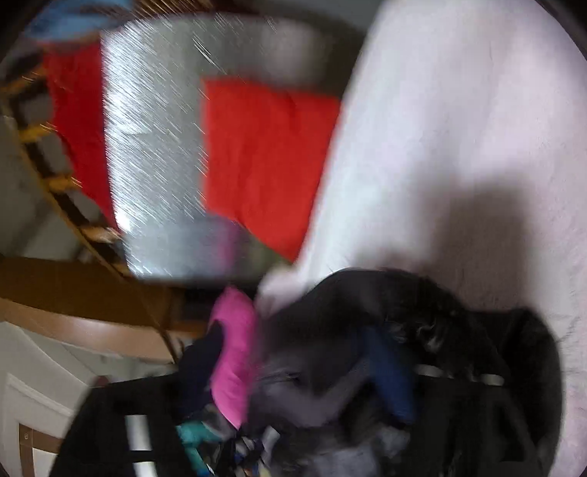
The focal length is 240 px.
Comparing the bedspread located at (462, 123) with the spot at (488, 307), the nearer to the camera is the spot at (488, 307).
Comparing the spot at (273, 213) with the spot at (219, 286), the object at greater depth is the spot at (219, 286).
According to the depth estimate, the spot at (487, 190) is 11.0 centimetres from the camera.
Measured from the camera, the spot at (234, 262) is 91.2 centimetres away.
